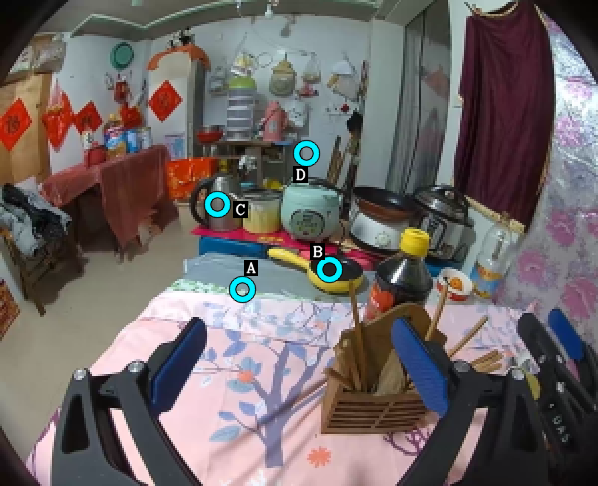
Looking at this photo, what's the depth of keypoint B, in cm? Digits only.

61.6

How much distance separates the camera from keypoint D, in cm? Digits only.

212.0

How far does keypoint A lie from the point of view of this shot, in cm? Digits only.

55.7

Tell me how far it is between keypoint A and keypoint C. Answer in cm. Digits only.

43.1

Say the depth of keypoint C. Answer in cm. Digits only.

83.2

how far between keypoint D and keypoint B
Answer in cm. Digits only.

182.6

